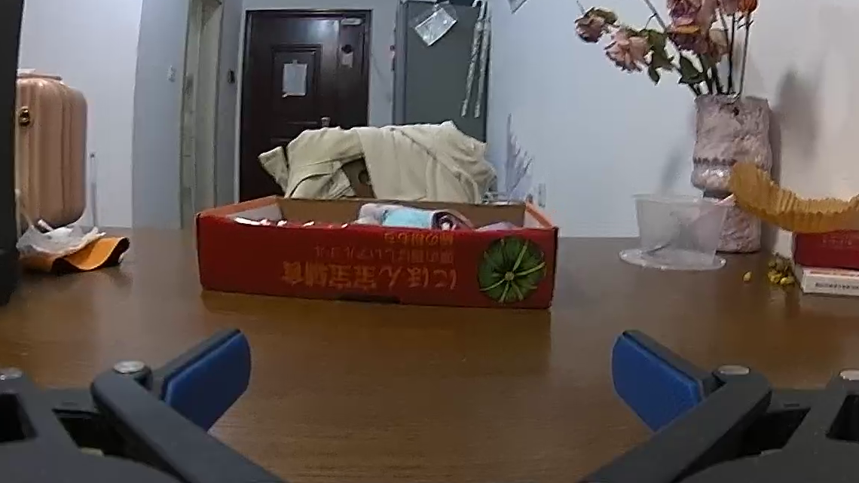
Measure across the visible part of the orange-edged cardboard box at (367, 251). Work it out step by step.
Actual size ≈ 32.5 cm
Edges: (197, 247), (556, 257)
Size in the image = √((556 - 197)² + (257 - 247)²) = 359 px
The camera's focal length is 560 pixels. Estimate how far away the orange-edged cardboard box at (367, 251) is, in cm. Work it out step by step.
Depth = focal length × actual size / size in the image = 560 × 32.5 / 359 = 50.7 cm
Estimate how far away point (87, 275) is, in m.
0.51
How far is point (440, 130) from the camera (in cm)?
142.7
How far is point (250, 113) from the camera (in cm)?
484.1
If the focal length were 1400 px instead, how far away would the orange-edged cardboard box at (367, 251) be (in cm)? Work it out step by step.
Depth = focal length × actual size / size in the image = 1400 × 32.5 / 359 = 126.7 cm
